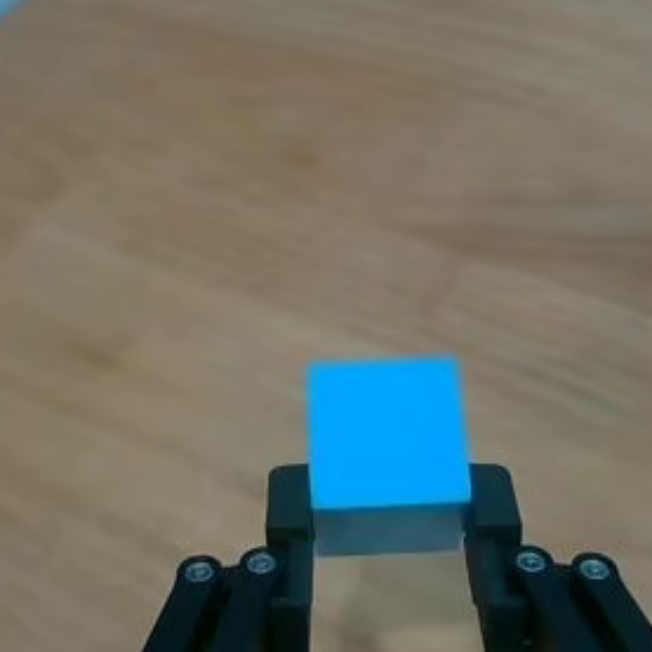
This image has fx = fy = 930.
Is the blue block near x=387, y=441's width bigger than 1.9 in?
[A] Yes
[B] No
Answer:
B
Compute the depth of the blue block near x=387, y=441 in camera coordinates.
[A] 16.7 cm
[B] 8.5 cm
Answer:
A
